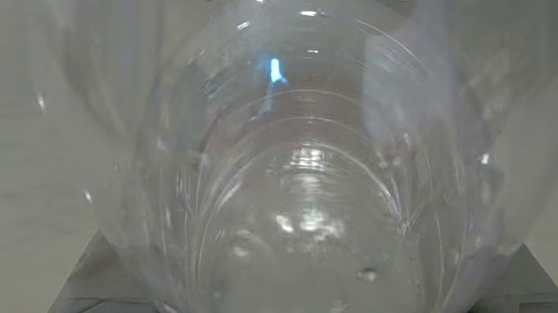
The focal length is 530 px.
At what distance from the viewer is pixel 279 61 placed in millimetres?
296

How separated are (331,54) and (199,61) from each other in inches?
2.94

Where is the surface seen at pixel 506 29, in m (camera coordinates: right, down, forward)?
(0.120, -0.067, 0.290)

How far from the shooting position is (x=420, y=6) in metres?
0.31

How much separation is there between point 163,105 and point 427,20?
6.02 inches

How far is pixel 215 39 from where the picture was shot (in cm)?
31.0

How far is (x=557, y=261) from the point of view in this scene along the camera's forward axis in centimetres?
22.6

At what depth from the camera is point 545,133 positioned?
260 millimetres

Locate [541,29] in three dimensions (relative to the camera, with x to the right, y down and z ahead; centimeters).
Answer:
(13.6, -6.6, 28.7)

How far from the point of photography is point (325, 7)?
12.43 inches

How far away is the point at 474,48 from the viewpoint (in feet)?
0.94

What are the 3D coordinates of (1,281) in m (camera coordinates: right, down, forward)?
(-0.136, 0.061, 0.249)

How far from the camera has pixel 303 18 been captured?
31.3 centimetres

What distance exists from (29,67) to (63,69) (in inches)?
0.84

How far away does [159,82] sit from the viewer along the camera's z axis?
29.9 cm
